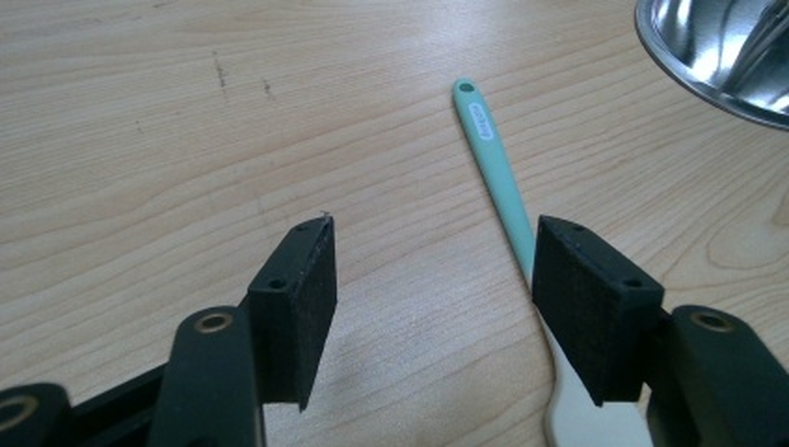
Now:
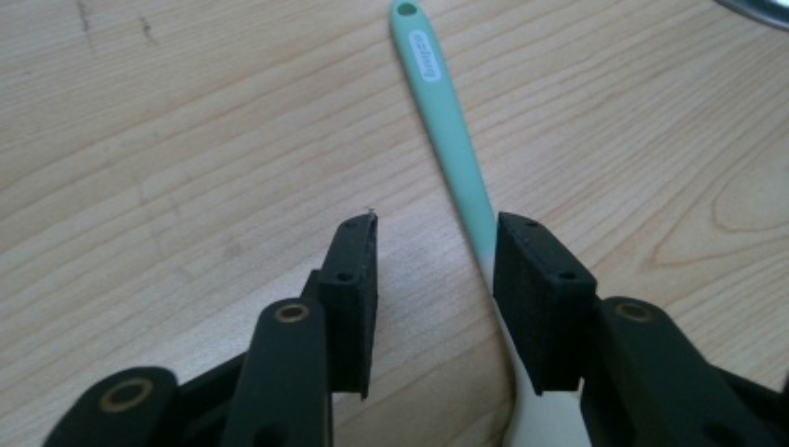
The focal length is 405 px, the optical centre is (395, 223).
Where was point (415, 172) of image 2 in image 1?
[473, 205]
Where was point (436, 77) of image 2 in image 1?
[489, 137]
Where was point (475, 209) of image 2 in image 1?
[520, 234]
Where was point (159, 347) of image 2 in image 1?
hidden
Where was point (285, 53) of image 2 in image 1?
[372, 112]
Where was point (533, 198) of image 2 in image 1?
hidden
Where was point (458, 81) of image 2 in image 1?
[505, 141]
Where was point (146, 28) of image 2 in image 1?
[267, 88]
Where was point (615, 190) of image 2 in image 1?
[629, 230]
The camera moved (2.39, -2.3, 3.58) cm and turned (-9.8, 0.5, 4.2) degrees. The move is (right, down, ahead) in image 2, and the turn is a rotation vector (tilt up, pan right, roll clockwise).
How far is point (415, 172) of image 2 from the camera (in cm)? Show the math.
In image 1: (473, 205)
Lens distortion: small
Corrected for the turn = (473, 205) rotated by (9.8, -0.5, -4.2) degrees = (467, 129)
Disparity in x = 467 - 415 = 52 px
Pixels from centre = 467 - 395 = 72 px
Depth = (focal length * move right - pixels from centre * move ahead) / disparity = (405 * 2.39 - 72 * 3.58) / 52 = (967.95 - 257.76) / 52 = 710.19 / 52 = 13.7 cm
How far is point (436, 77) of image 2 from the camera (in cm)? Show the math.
In image 1: (489, 137)
Lens distortion: small
Corrected for the turn = (489, 137) rotated by (9.8, -0.5, -4.2) degrees = (481, 54)
Disparity in x = 481 - 436 = 45 px
Pixels from centre = 481 - 395 = 86 px
Depth = (focal length * move right - pixels from centre * move ahead) / disparity = (405 * 2.39 - 86 * 3.58) / 45 = (967.95 - 307.88) / 45 = 660.07 / 45 = 14.7 cm
